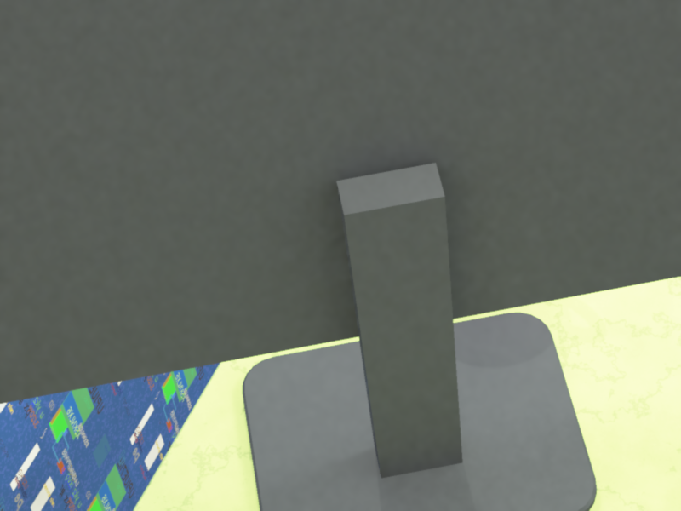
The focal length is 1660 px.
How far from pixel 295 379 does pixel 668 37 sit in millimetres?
406

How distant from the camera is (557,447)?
1097 millimetres

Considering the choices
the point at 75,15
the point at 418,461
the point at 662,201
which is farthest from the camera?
the point at 418,461

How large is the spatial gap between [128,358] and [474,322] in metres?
0.281

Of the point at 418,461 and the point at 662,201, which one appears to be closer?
the point at 662,201

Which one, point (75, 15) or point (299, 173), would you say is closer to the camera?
point (75, 15)

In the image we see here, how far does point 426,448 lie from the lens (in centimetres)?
107.6

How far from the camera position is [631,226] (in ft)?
3.201

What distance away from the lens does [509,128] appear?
2.932 feet

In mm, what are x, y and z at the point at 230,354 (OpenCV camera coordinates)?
(-67, 60, 1009)

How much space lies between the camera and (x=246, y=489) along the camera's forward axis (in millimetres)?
1111

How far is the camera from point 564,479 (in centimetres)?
108.1

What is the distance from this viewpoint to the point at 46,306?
94.6 centimetres

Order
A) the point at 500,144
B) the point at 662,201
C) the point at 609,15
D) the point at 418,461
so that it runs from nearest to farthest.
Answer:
the point at 609,15
the point at 500,144
the point at 662,201
the point at 418,461

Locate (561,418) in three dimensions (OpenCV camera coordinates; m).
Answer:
(0.148, 0.109, 1.111)

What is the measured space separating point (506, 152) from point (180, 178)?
0.587 feet

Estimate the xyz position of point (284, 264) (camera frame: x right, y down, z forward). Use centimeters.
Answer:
(-3.2, 0.5, 95.1)

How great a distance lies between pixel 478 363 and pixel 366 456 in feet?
0.348

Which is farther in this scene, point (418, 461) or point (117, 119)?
point (418, 461)

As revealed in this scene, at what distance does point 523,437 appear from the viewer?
1105 millimetres

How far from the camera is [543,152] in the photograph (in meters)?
0.914

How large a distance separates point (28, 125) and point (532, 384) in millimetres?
440

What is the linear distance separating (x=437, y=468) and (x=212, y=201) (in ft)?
0.957
